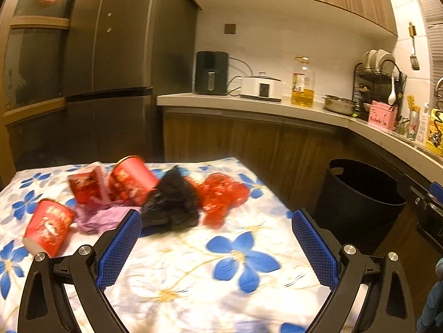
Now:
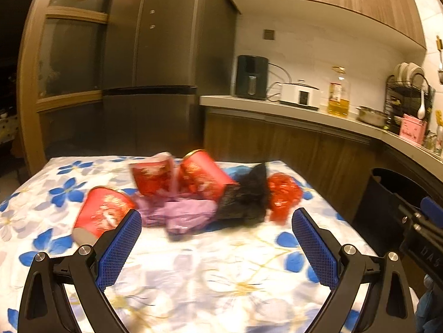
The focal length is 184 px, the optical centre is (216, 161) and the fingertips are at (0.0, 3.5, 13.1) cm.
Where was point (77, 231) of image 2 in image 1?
[25, 241]
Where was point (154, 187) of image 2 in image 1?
[84, 197]
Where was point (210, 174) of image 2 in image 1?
[138, 181]
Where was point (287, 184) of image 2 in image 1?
[222, 185]
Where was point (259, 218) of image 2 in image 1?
[187, 223]
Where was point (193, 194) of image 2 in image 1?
[125, 201]
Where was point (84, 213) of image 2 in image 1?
[31, 225]
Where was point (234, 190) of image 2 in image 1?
[157, 196]
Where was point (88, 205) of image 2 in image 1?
[35, 217]
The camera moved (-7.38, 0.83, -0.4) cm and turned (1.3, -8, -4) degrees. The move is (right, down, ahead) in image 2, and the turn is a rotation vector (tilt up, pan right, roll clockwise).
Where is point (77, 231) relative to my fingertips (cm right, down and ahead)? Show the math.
Same point in image 1: (25, 241)
Lens distortion: too large to triangulate
Depth ≈ 15.1 cm
Right of the camera ≈ -15.7 cm
Down from the camera ≈ 7.9 cm
From the fingertips = (right, down, depth) − fingertips = (-15.7, 7.9, 15.1) − (0.0, 3.5, 13.1) = (-15.7, 4.4, 2.0) cm
Would the fingertips close on that exact spot? no
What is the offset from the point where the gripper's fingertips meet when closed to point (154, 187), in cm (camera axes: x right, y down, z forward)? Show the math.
Same point in image 1: (84, 197)
Lens distortion: too large to triangulate
Depth ≈ 22.9 cm
Right of the camera ≈ -8.1 cm
Down from the camera ≈ 3.4 cm
From the fingertips = (right, down, depth) − fingertips = (-8.1, 3.4, 22.9) − (0.0, 3.5, 13.1) = (-8.1, -0.1, 9.8) cm
Would the fingertips close on that exact spot? no
